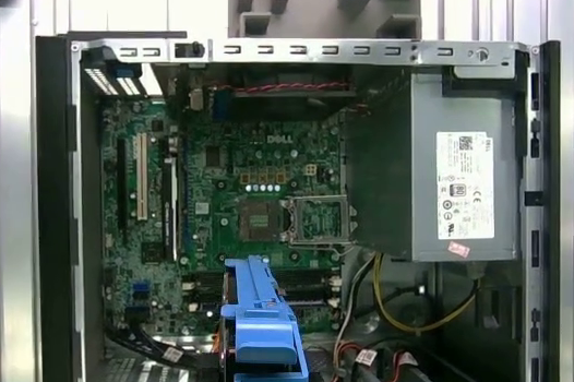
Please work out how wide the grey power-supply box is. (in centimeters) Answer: Roughly 15.1 cm.
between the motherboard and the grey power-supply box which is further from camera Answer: The motherboard is further.
